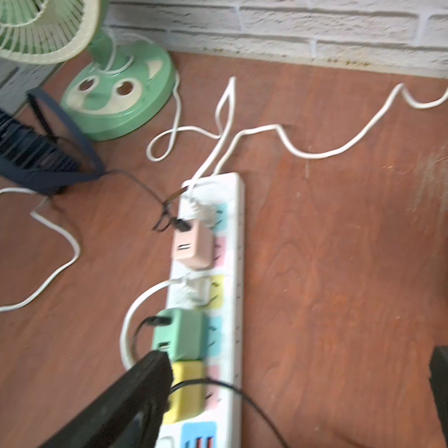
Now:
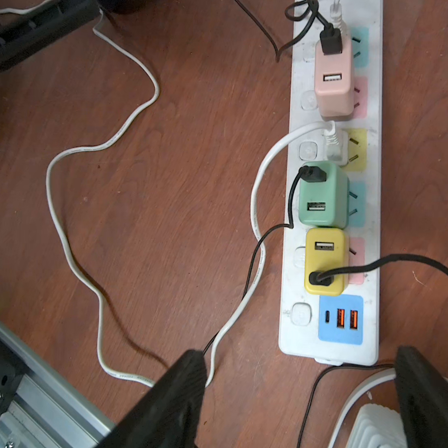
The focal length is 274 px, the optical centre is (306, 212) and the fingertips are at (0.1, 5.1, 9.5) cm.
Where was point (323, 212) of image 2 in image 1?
[168, 349]
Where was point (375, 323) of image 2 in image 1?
[227, 447]
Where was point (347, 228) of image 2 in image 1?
[206, 358]
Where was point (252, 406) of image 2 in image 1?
out of view
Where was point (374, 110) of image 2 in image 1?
[230, 260]
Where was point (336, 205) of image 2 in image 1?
[181, 342]
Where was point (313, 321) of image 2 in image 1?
out of view
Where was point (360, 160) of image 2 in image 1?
[219, 299]
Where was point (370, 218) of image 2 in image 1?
[224, 346]
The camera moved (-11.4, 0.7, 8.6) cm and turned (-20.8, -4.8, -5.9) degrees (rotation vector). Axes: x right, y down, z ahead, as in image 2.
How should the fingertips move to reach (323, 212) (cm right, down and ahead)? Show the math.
In image 1: (168, 349)
Lens distortion: small
With the camera's turn undone = (168, 349) rotated by (20.8, 4.8, 5.9) degrees = (200, 226)
Shift in x = 200 - 323 = -123 px
Pixels from centre = 200 - 306 = -106 px
Depth = (focal length * move right - pixels from centre * move ahead) / shift = (274 * (-11.4) - (-106) * 8.6) / (-123) = (-3123.6 - (-911.6)) / (-123) = -2212 / (-123) = 18.0 cm
Right of the camera = (x - centre x) * depth / focal length = (323 - 306) * 18.0 / 274 = 1.1 cm
Down from the camera = (y - centre y) * depth / focal length = (212 - 212) * 18.0 / 274 = 0.0 cm
Offset = (right, down, depth) - fingertips = (1.1, 0.0, 18.0) - (0.1, 5.1, 9.5) = (1.0, -5.1, 8.5) cm
Would the fingertips close on that exact spot? no
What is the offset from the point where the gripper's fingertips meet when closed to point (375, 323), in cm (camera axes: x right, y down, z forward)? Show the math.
In image 1: (227, 447)
Lens distortion: small
With the camera's turn undone = (227, 447) rotated by (20.8, 4.8, 5.9) degrees = (250, 302)
Shift in x = 250 - 375 = -125 px
Pixels from centre = 250 - 306 = -56 px
Depth = (focal length * move right - pixels from centre * move ahead) / shift = (274 * (-11.4) - (-56) * 8.6) / (-125) = (-3123.6 - (-481.6)) / (-125) = -2642 / (-125) = 21.1 cm
Right of the camera ≈ 5.3 cm
Down from the camera ≈ 8.0 cm
Offset = (right, down, depth) - fingertips = (5.3, 8.0, 21.1) - (0.1, 5.1, 9.5) = (5.2, 2.9, 11.6) cm
Would the fingertips close on that exact spot? no
